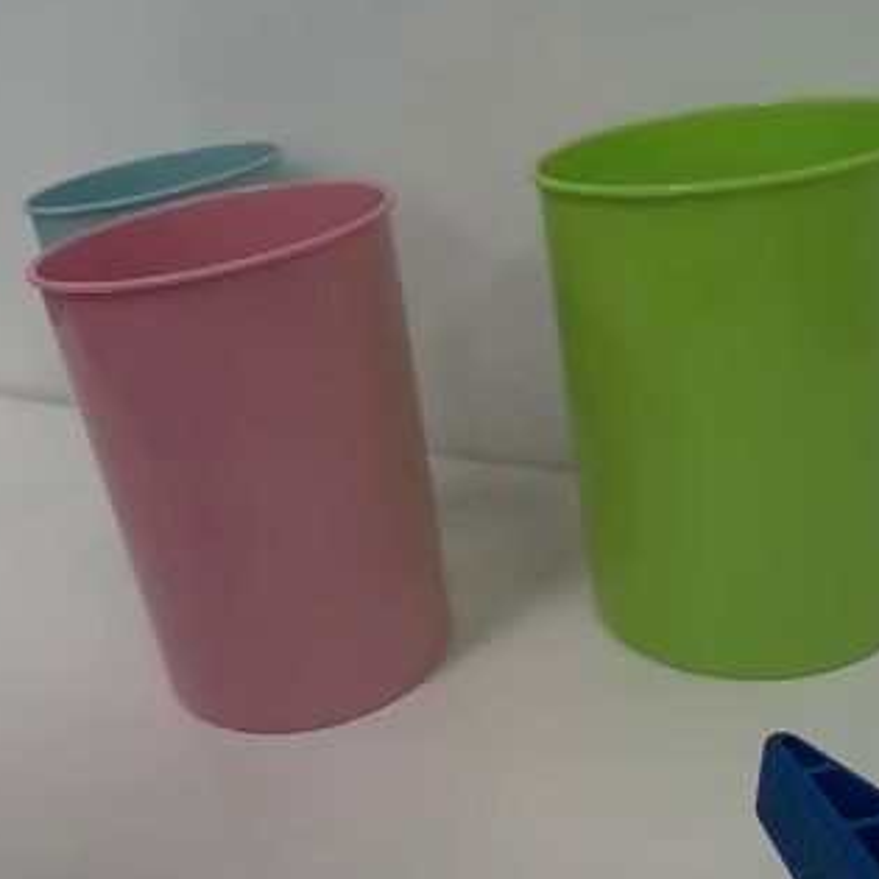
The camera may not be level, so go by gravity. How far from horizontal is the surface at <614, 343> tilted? 88°
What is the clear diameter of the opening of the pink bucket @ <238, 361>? 16 cm
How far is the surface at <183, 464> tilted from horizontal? 88°
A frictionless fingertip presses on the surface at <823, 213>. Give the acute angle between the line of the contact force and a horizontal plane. 7°
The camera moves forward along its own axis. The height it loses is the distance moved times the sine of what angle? 23°
